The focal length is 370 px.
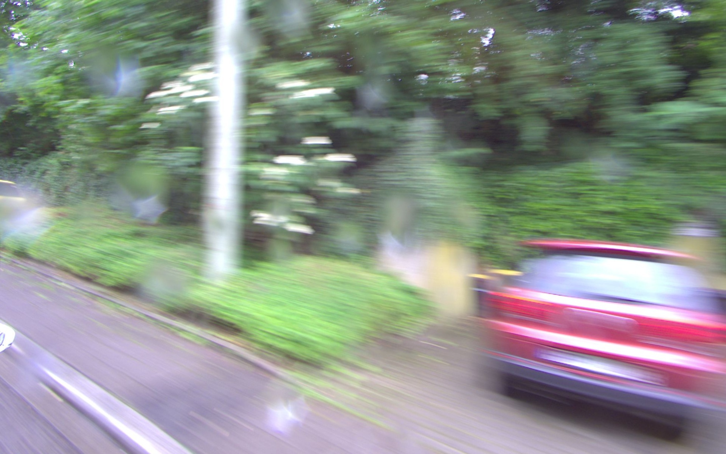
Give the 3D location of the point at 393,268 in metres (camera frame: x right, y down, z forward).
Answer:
(0.49, 0.52, 6.44)

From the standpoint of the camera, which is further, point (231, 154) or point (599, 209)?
point (599, 209)

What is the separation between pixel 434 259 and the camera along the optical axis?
630 centimetres

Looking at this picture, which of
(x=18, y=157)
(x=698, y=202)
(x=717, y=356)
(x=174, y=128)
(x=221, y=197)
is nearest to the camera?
(x=717, y=356)

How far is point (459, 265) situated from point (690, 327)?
16.9 ft

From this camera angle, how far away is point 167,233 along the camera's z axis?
7374 millimetres

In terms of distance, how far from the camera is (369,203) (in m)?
6.68

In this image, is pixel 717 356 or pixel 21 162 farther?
pixel 21 162

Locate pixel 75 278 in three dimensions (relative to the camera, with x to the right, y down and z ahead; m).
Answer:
(-4.51, 0.62, 5.82)

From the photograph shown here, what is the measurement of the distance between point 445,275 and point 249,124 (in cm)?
416

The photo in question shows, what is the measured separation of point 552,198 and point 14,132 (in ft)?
67.1

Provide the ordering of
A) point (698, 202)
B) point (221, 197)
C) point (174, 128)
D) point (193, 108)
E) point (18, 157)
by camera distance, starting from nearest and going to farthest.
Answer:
point (221, 197), point (193, 108), point (174, 128), point (698, 202), point (18, 157)

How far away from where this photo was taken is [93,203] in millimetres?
11764

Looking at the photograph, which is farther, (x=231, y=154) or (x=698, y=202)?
(x=698, y=202)

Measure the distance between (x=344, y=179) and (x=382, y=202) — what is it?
101 centimetres

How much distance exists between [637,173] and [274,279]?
7234mm

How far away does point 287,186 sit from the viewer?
17.3 feet

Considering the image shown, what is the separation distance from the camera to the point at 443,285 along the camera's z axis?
675cm

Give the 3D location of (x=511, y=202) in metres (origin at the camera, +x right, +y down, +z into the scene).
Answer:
(3.37, -0.76, 8.60)

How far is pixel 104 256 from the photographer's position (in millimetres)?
5489

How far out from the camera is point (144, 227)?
8309mm

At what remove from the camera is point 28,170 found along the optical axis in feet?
48.2

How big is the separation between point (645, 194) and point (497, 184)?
110 inches
